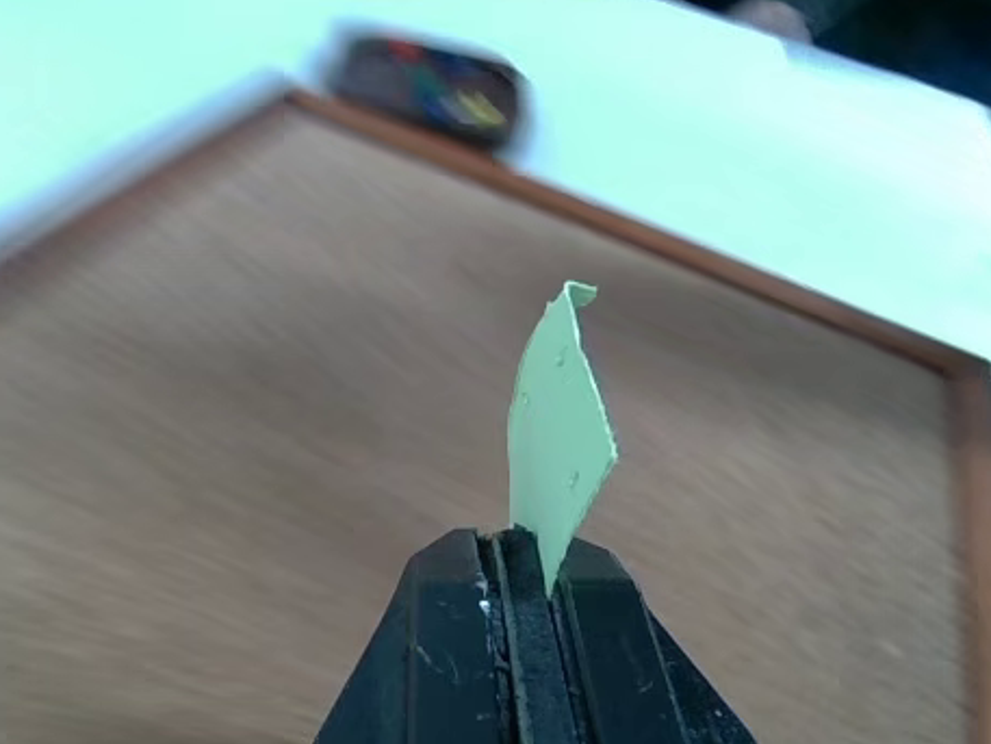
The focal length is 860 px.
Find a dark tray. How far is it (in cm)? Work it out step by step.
Location: (428, 83)
Opposite edges: (343, 52), (519, 117)
Span in the image = sqrt((519 - 343)^2 + (117 - 52)^2) = 188 px
Actual span ≈ 8.6 cm
Depth = focal length * actual span / span in the image = 860 * 8.6 / 188 = 39.3 cm
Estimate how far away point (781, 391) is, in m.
0.27
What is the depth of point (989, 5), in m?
0.85
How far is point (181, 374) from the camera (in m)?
0.22
